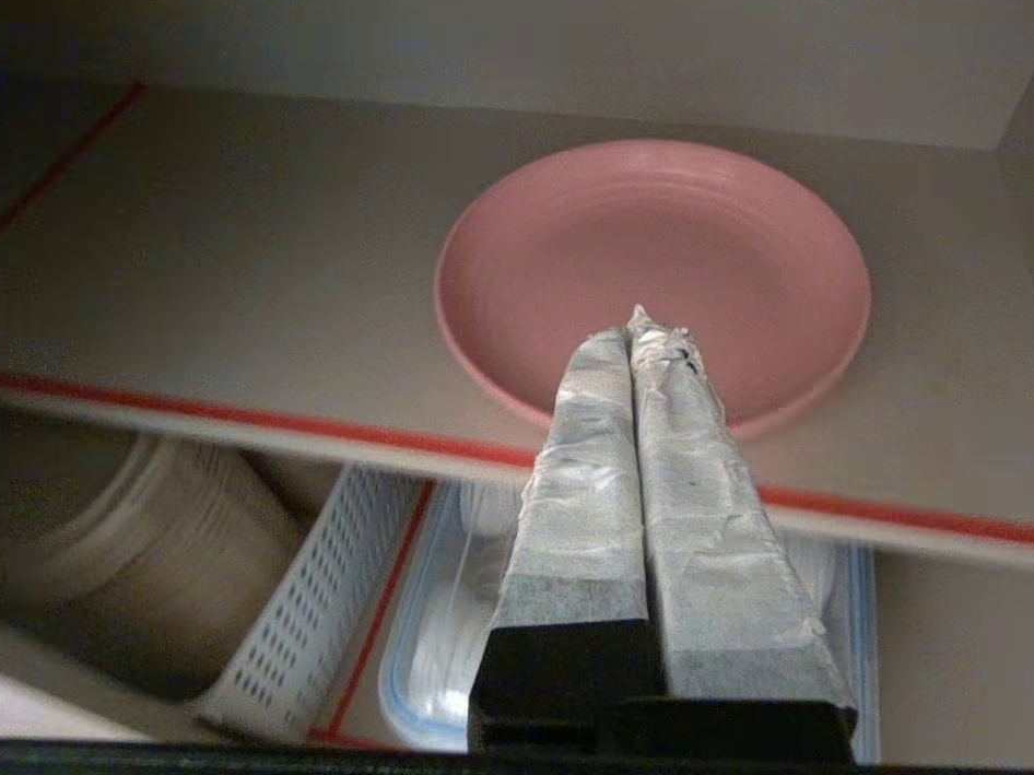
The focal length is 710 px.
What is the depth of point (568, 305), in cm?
35.9
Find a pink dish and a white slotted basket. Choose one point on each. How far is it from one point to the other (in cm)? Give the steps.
Pink dish: pixel (662, 224), depth: about 39.0 cm
White slotted basket: pixel (265, 700), depth: about 48.6 cm
Offset across the image: about 40.6 cm
Depth offset = 48.6 - 39.0 = 9.6 cm
Distance = sqrt(offset across the image^2 + depth offset^2) = sqrt(40.6^2 + 9.6^2) = 41.7 cm
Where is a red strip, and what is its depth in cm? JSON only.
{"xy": [104, 122], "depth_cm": 48.8}
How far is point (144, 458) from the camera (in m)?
0.421
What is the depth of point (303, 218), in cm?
42.2
